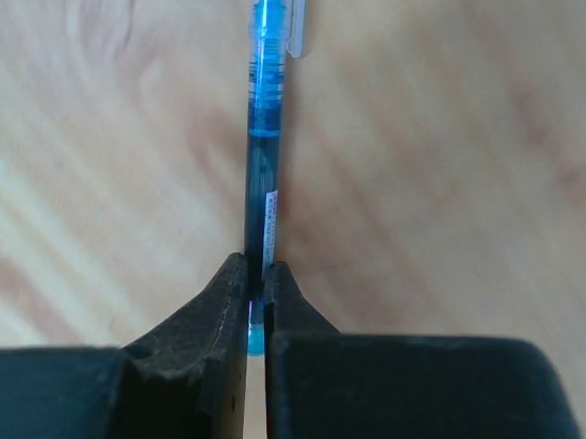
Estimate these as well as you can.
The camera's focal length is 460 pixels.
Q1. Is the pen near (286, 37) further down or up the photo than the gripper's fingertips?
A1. The pen near (286, 37) is further up in the photo.

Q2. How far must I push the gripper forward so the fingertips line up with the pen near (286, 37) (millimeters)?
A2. I'd say 33 millimeters.

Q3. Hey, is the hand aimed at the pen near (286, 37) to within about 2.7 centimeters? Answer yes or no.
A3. no

